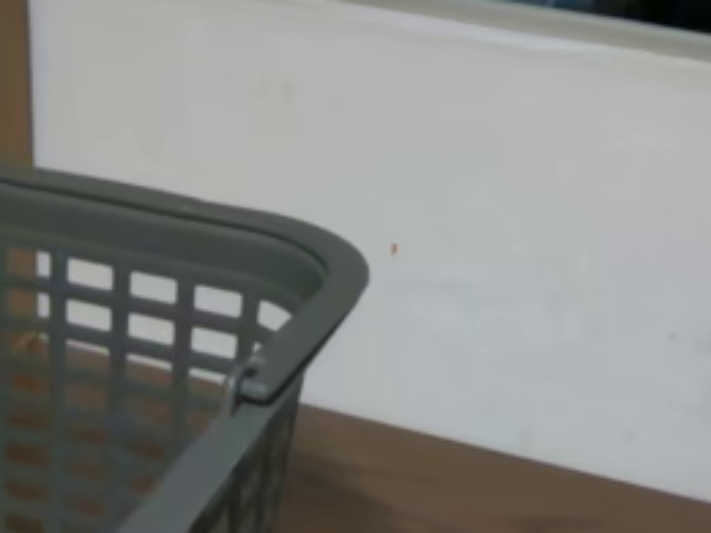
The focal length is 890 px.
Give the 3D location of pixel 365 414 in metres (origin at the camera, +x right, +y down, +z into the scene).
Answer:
(0.010, 0.137, 0.821)

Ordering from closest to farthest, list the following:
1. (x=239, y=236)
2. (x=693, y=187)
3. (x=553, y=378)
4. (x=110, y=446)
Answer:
1. (x=239, y=236)
2. (x=110, y=446)
3. (x=693, y=187)
4. (x=553, y=378)

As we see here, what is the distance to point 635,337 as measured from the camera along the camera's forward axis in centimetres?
72.1

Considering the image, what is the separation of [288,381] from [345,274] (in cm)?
10.2

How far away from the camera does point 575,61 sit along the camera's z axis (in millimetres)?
682

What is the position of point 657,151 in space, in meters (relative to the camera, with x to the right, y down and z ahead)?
(0.237, -0.090, 0.679)

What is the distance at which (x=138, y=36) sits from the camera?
79.5cm

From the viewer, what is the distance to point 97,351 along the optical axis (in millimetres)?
519

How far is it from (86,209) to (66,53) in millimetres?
403

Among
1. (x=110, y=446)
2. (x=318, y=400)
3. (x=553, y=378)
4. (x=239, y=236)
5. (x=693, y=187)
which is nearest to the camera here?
(x=239, y=236)

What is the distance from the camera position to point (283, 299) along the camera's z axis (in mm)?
434

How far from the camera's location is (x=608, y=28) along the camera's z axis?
27.49 inches

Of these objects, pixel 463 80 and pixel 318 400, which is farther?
pixel 318 400

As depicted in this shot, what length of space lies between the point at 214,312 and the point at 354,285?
0.102m

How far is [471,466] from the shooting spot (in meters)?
0.751

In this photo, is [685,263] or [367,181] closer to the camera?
[685,263]

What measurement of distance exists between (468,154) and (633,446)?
28.9 cm

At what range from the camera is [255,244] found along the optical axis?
1.460ft

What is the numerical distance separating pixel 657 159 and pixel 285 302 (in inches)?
14.92

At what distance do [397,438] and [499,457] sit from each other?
0.299 feet

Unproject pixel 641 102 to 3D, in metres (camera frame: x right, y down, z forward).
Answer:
(0.221, -0.127, 0.674)

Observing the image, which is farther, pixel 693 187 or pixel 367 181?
pixel 367 181

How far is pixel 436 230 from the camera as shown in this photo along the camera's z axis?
29.67 inches
